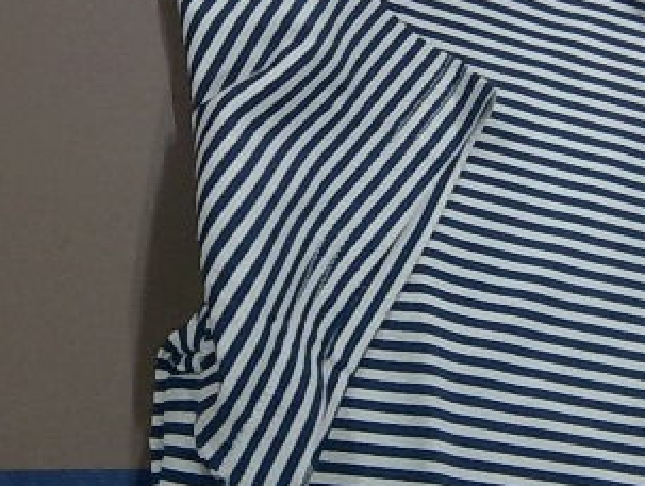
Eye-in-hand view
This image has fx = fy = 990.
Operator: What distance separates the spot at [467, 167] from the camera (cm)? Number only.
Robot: 34
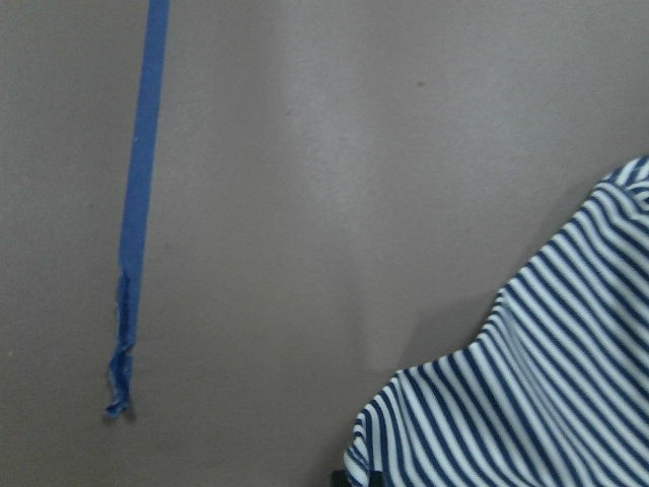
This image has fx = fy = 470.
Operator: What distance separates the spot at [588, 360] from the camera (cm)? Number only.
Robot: 18
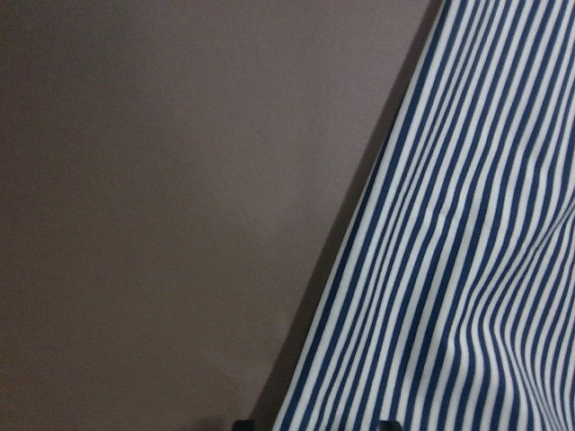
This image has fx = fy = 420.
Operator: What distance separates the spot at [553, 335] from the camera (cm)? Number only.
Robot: 20
